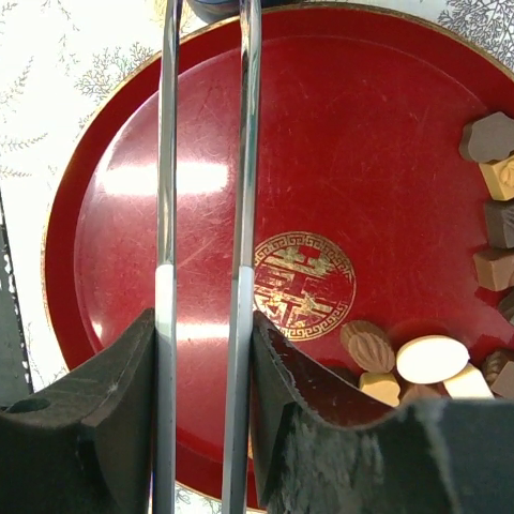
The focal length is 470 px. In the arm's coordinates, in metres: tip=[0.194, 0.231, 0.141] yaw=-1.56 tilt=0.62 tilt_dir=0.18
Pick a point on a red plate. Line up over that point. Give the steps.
Red plate: pixel (377, 85)
Spot straight below the gripper: (204, 319)
Offset right in the image ≈ 0.076 m
Offset up in the image ≈ 0.082 m
Image right, in the arm's axes = (cos(yaw), sin(yaw)) = (cos(-1.56), sin(-1.56)) = (0.011, -1.000)
Image up, in the arm's axes = (-sin(yaw), cos(yaw)) = (1.000, 0.011)
Move = offset right · image right + offset up · image up = 0.076 · (0.011, -1.000) + 0.082 · (1.000, 0.011) = (0.083, -0.075) m
Goal = tip + move = (0.194, 0.231) + (0.083, -0.075) = (0.277, 0.156) m
Distance to move = √(0.083² + (-0.075)²) = 0.112 m
Lined up before moving (within 0.02 m)? 0.112 ≥ 0.02, so no
